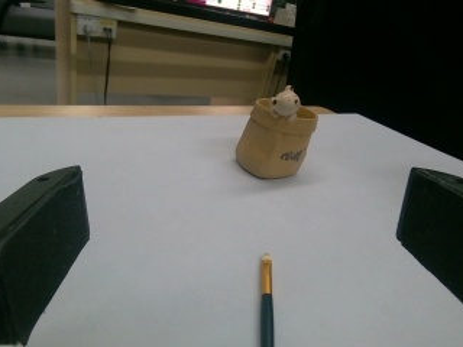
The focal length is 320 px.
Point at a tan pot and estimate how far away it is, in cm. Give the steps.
Location: (272, 145)
Edges: (244, 129), (306, 151)
Apparent span = √((306 - 244)² + (151 - 129)²) = 66 px
Physical span ≈ 7.6 cm
Distance = focal length × physical span / apparent span = 320 × 7.6 / 66 = 36.8 cm
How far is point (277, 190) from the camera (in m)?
0.353
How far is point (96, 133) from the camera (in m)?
0.389
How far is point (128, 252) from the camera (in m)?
0.230
